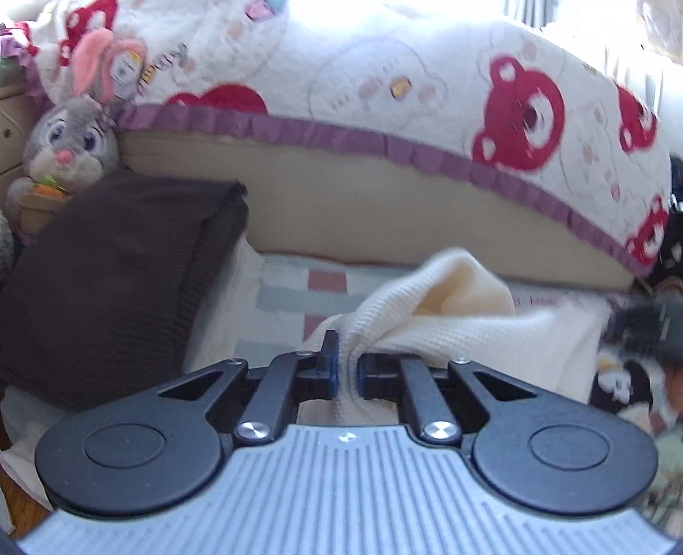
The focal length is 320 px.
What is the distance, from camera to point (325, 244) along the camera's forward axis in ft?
2.137

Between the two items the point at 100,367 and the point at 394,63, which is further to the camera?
the point at 394,63

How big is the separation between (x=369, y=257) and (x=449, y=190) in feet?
0.712

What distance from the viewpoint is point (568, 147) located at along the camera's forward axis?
53.6 cm

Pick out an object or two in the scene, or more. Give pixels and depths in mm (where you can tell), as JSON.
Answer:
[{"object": "dark brown knit garment", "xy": [115, 278], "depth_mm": 268}, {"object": "checked pastel mat", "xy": [295, 290], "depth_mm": 552}, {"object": "cream garment", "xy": [448, 316]}, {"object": "grey plush rabbit", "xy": [71, 137]}, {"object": "quilt", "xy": [427, 86], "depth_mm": 482}]

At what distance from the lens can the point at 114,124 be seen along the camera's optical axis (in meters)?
0.452

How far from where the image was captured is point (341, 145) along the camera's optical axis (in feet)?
1.743

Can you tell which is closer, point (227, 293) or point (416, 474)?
point (416, 474)

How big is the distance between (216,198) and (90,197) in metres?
0.197

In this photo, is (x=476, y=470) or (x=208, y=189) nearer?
(x=476, y=470)

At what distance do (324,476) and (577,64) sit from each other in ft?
2.717

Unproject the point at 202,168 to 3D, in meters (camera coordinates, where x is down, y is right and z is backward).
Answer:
(-0.195, -0.276, -0.553)

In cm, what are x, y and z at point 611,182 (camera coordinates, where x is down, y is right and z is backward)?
(-21.9, 67.4, -57.1)

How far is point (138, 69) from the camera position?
0.410 metres

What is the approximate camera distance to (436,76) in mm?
475

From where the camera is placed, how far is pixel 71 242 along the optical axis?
276 millimetres

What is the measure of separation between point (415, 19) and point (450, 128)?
22.1 cm

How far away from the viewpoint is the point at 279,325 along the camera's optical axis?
47.6 cm
